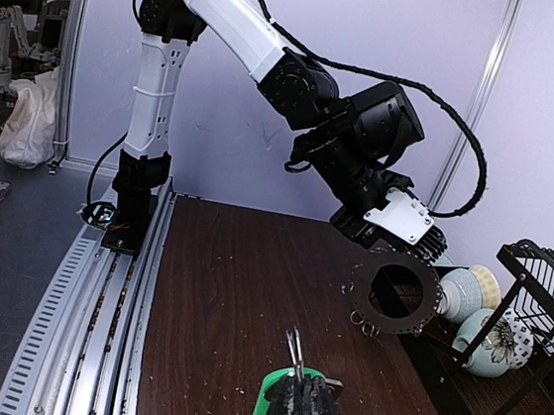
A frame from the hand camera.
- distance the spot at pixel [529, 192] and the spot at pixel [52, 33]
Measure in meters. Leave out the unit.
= 3.920
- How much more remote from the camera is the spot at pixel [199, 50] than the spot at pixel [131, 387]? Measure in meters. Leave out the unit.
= 0.336
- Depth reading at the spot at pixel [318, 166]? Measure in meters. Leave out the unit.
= 0.352
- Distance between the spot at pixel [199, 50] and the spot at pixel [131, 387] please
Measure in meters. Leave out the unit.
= 0.641
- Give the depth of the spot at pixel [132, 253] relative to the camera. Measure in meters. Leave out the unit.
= 0.516
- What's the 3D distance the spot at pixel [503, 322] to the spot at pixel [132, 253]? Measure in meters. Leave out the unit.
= 0.602
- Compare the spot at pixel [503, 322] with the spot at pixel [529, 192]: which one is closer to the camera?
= spot at pixel [503, 322]
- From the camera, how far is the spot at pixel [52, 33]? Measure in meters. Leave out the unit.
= 2.595
